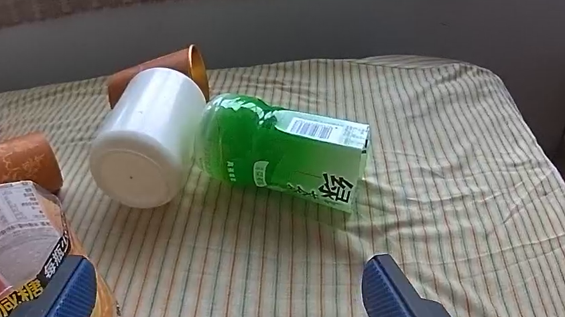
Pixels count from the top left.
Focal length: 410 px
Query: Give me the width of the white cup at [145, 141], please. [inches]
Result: 2.7
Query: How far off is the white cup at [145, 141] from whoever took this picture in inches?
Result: 10.6
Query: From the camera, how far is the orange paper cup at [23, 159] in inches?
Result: 11.4
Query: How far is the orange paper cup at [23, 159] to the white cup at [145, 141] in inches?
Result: 4.2
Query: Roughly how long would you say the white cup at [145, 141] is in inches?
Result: 4.4
